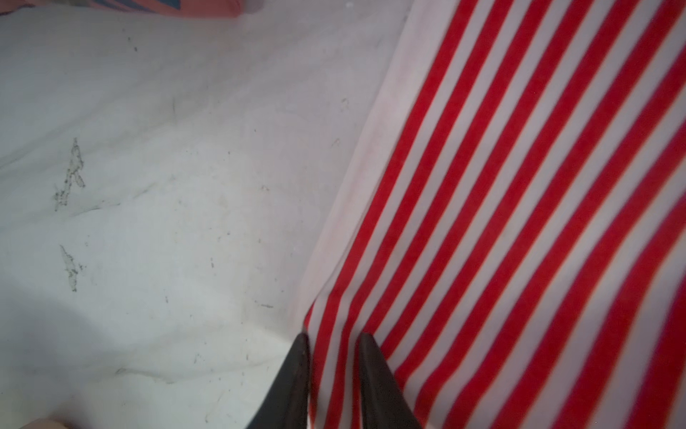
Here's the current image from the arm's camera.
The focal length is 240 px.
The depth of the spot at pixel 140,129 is 12.0 cm.
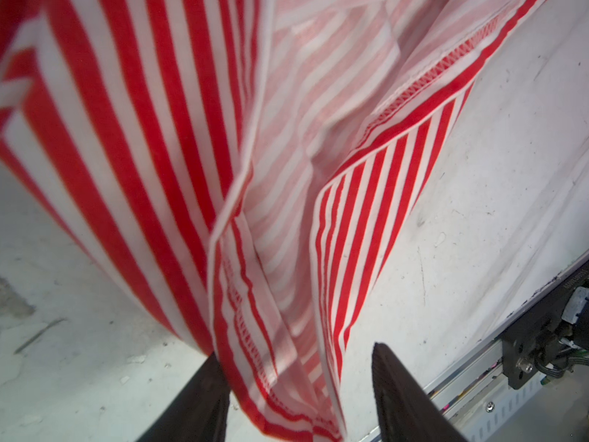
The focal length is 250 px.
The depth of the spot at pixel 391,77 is 11.0 cm.
